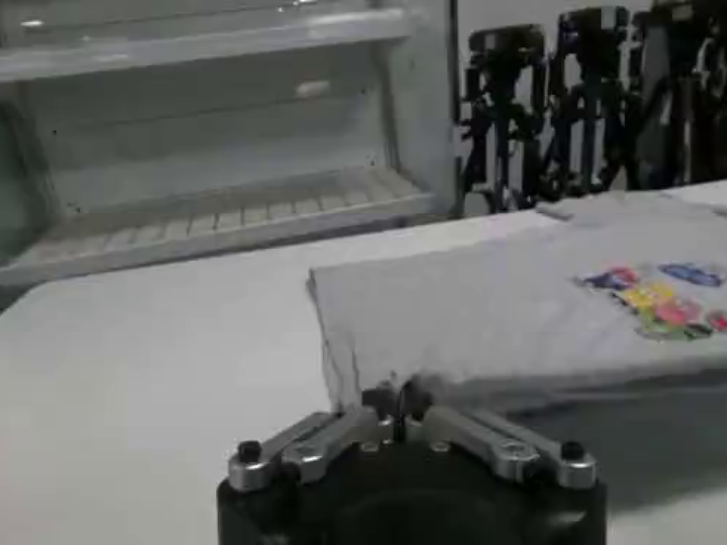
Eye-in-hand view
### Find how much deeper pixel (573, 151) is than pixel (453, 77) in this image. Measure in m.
0.38 m.

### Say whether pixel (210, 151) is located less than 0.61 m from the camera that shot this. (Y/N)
N.

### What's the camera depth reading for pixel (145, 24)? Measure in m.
1.21 m.

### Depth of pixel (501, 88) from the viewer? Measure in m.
1.19 m.

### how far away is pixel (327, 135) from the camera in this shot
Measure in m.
1.36 m.

